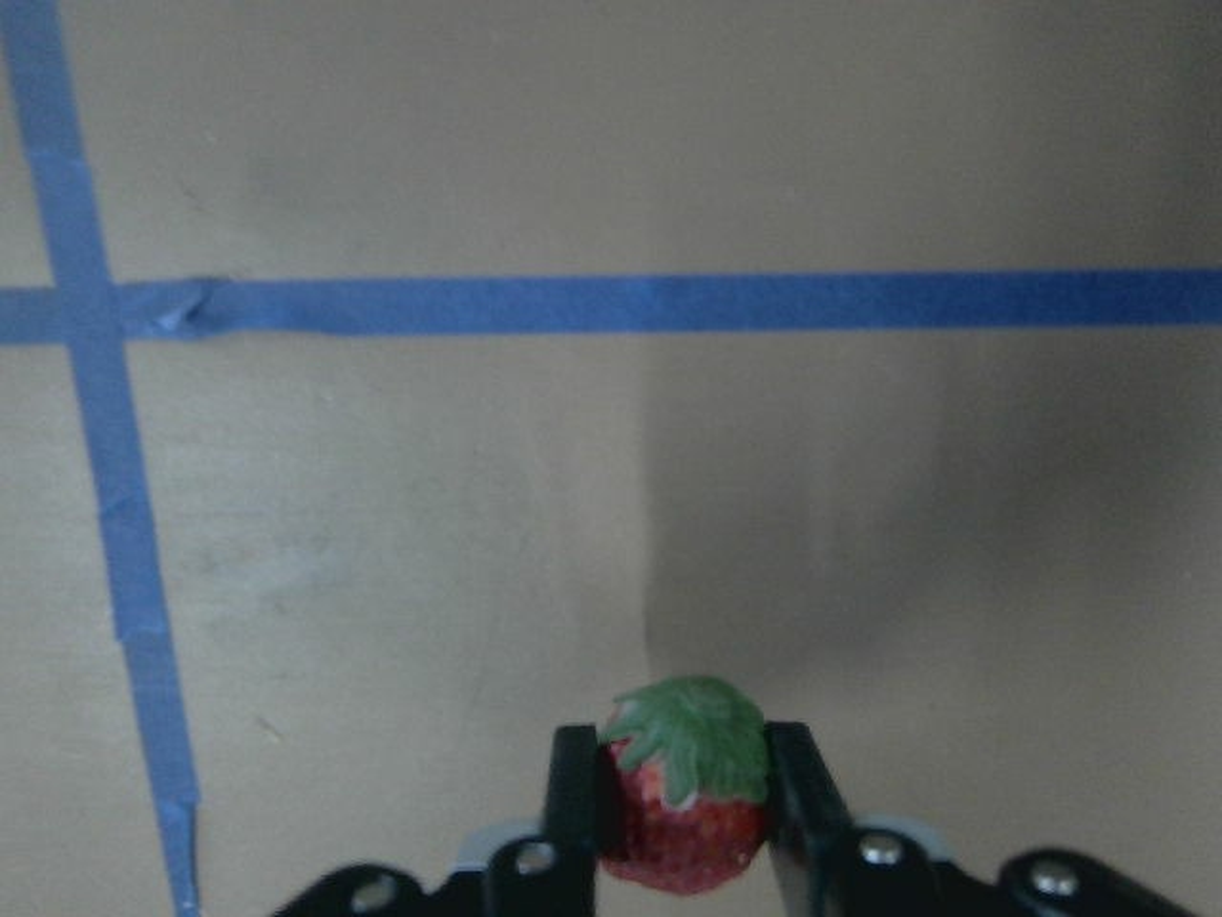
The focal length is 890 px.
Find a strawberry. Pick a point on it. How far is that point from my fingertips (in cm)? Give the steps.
Where the fingertips would meet: at (680, 780), depth ≈ 16.0 cm
Strawberry: at (680, 740), depth ≈ 14.2 cm
Ahead = object depth − fingertip depth = 14.2 − 16.0 = -1.8 cm
Right of the fingertips ≈ -0.1 cm
Down from the fingertips ≈ -1.3 cm
Distance = √(ahead² + right² + down²) = √((-1.8)² + (-0.1)² + (-1.3)²) = 2.2 cm
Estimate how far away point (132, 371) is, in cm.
15.8
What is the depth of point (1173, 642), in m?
0.18
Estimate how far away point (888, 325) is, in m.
0.16
